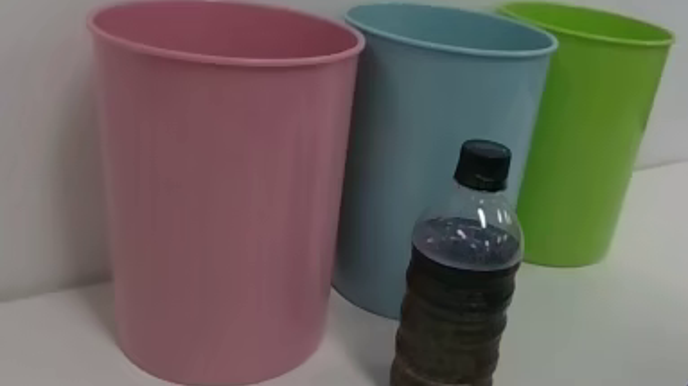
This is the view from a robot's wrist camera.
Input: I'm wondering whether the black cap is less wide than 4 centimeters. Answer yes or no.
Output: Yes
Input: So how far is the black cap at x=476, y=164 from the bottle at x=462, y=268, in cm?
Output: 6.1 centimeters
